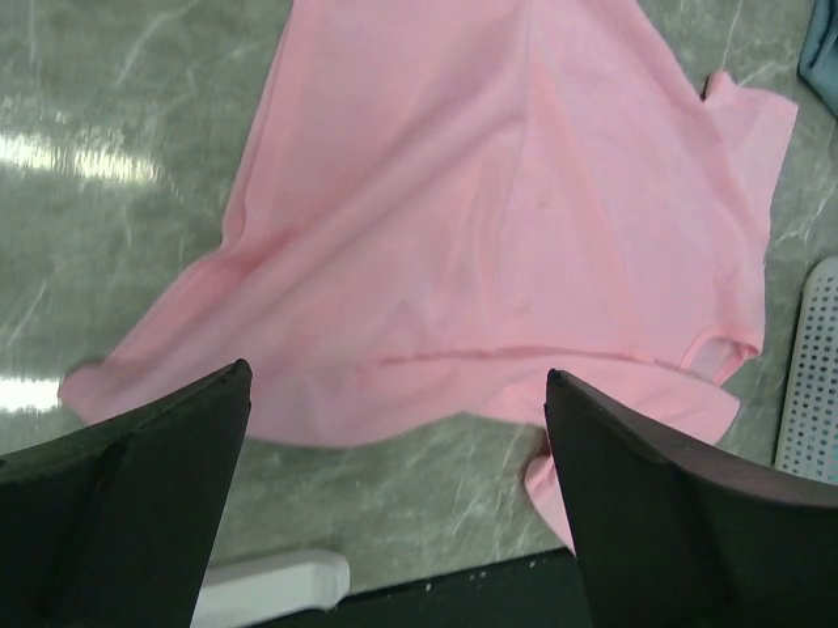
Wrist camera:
1. Need the left-right offset of the pink t-shirt near (x=511, y=209) wrt the fingertips. In meters, please. Leave out the unit. Positive means right.
0.073
2. If we only count the gripper's forward direction, how far is the pink t-shirt near (x=511, y=209) from the fingertips (meters)? Leave out the unit.
0.223
